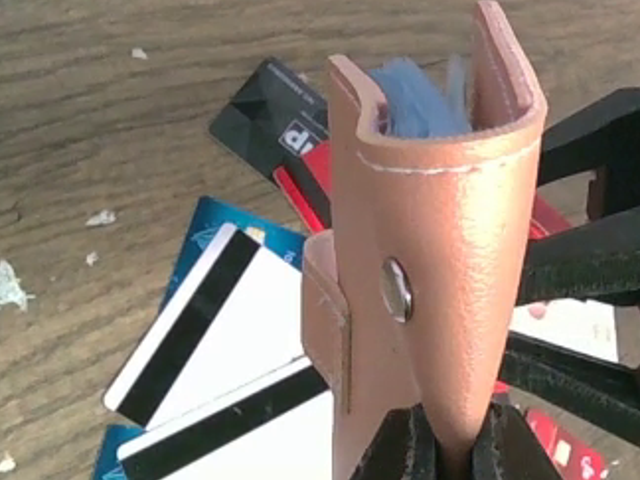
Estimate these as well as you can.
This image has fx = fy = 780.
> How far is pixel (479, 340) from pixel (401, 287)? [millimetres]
10 millimetres
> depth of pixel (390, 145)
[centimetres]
7.4 centimetres
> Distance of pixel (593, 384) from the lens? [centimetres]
17.7 centimetres
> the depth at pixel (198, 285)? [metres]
0.322 metres
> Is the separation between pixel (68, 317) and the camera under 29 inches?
yes
